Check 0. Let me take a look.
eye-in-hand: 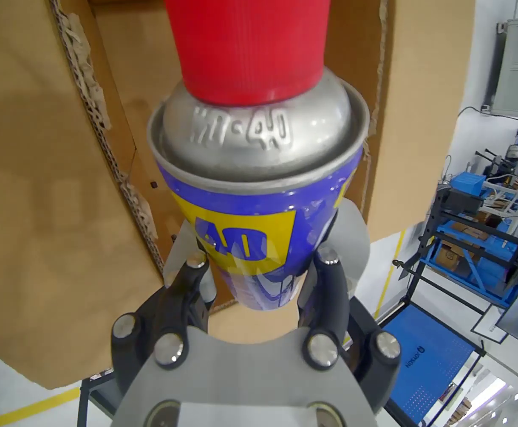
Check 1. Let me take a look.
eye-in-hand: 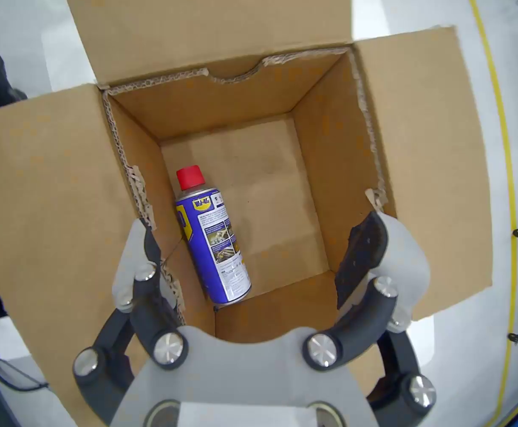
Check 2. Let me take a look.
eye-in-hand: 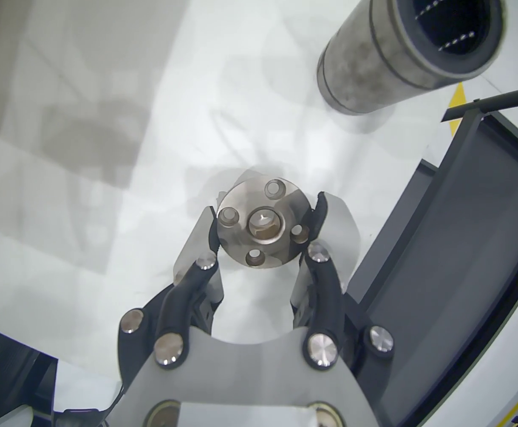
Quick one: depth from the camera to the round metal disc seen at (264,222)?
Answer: About 10.9 centimetres.
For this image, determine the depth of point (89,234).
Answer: About 14.0 centimetres.
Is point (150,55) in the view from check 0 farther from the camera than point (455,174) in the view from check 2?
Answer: No.
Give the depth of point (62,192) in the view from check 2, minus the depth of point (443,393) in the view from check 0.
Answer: -191.4 centimetres.
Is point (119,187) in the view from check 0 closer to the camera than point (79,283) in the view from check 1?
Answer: Yes.
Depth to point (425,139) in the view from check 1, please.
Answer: About 19.6 centimetres.
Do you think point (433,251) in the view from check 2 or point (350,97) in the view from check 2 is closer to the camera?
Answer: Point (350,97) in the view from check 2.
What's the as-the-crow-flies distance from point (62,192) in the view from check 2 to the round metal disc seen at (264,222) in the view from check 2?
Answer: About 14.3 centimetres.
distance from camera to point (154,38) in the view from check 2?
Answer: About 11.1 centimetres.
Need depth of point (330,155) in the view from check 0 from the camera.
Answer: About 5.5 centimetres.
